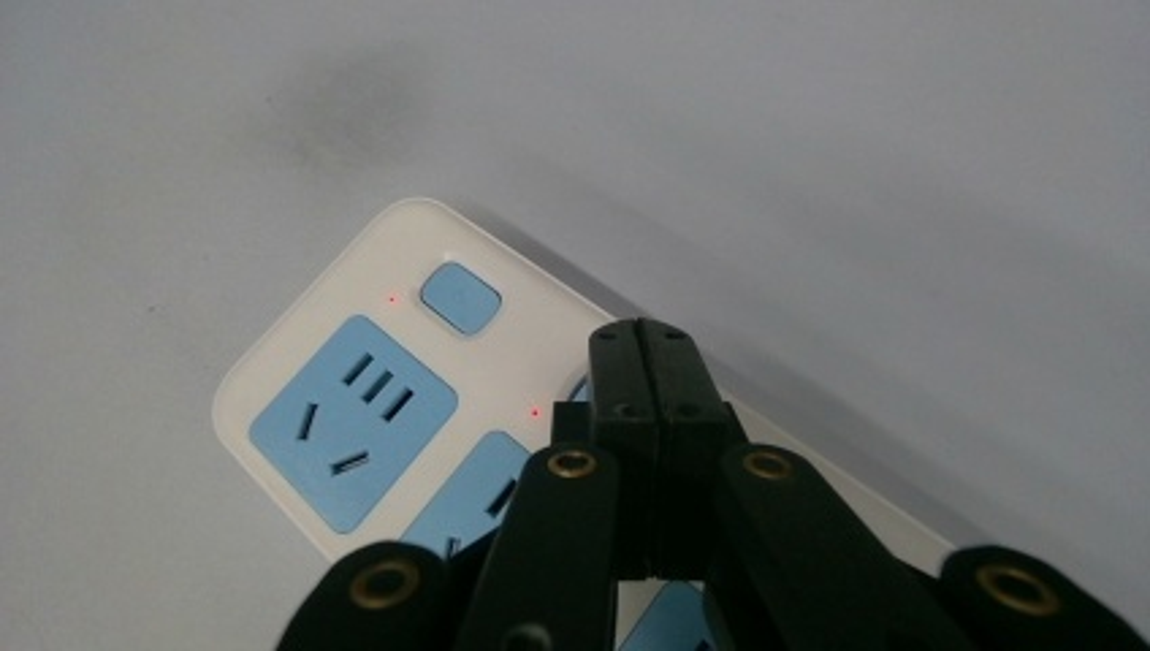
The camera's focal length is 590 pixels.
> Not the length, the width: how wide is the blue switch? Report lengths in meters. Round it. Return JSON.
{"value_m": 0.01}
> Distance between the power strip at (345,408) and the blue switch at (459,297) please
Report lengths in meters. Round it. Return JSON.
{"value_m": 0.03}
